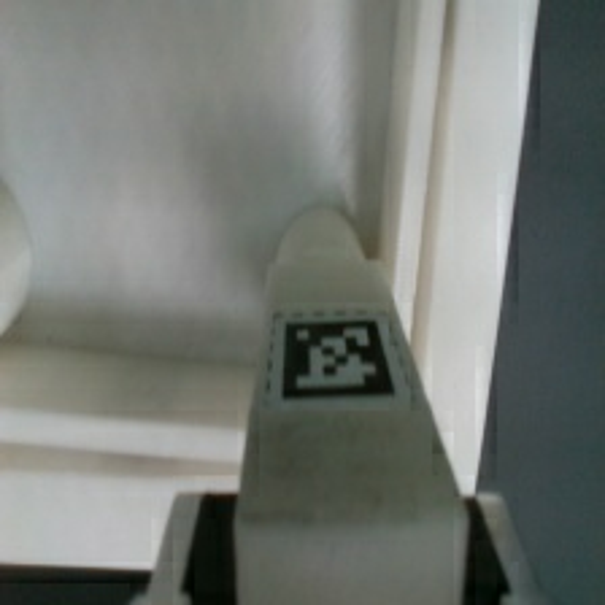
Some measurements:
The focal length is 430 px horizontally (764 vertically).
**Question:** The panel at [163, 271] is how far from the camera, in inches? Just the number.
**Answer:** 5.9

**Question:** What's the z-distance of the spot at [449, 395] from the camera, in inches? Just the number.
**Answer:** 5.1

**Question:** If you stretched a string from the panel at [163, 271] straight to the spot at [449, 395], how long would it be, in inches? Just the number.
**Answer:** 3.9

**Question:** Less than 10 inches between the lens and the spot at [212, 66]? Answer yes or no.
**Answer:** yes

**Question:** What distance is the spot at [252, 187] from the camera at, in inches? Just the number.
**Answer:** 5.7

**Question:** How far back from the lens is the spot at [274, 155], in inches? Just the number.
**Answer:** 5.6

**Question:** how far is the spot at [171, 212] from the spot at [212, 66] in real life
[inches] Just the number.
**Answer:** 1.2

**Question:** What's the straight distance from the spot at [274, 155] over to the spot at [252, 187], in inches? Just the number.
**Answer:** 0.4

